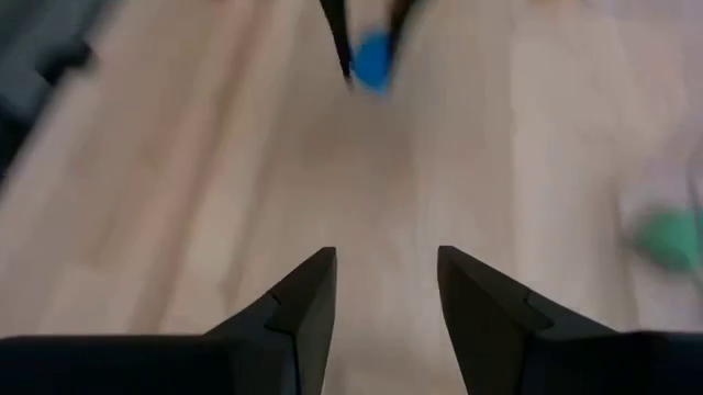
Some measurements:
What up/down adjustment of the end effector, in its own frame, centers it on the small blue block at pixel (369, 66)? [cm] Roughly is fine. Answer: Move 6 cm up.
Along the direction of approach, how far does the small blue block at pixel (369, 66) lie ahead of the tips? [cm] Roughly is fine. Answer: Something like 15 cm.
